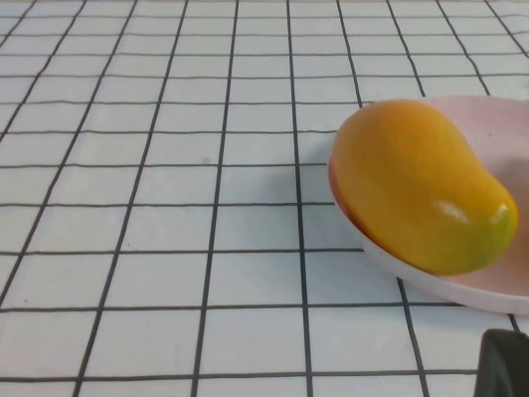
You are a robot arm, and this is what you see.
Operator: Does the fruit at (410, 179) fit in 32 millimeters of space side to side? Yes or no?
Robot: no
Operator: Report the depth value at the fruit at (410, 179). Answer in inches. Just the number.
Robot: 10.6
